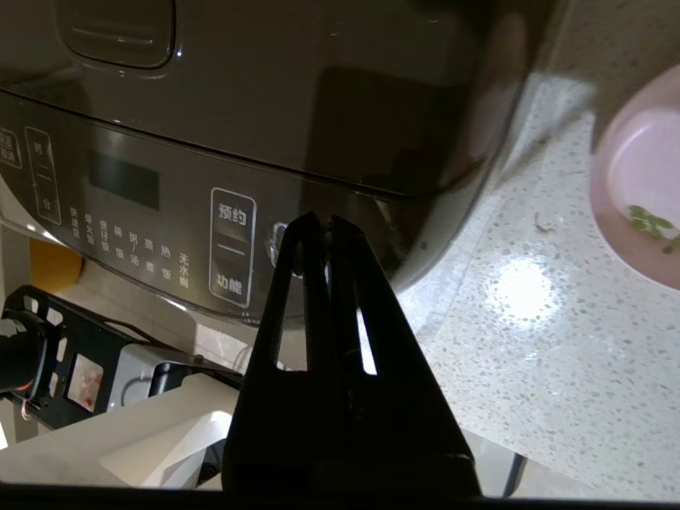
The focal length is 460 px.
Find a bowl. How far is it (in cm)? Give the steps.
Pixel: (675, 170)
Endpoints: (664, 72), (664, 285)
Apparent size = 285 - 72 = 213 px
Real size ≈ 11.2 cm
Distance = focal length × real size / apparent size = 460 × 11.2 / 213 = 24.2 cm
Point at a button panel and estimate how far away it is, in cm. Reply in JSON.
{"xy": [231, 247], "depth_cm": 17.2}
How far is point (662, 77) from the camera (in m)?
0.24
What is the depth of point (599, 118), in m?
0.26
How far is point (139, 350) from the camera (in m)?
0.50
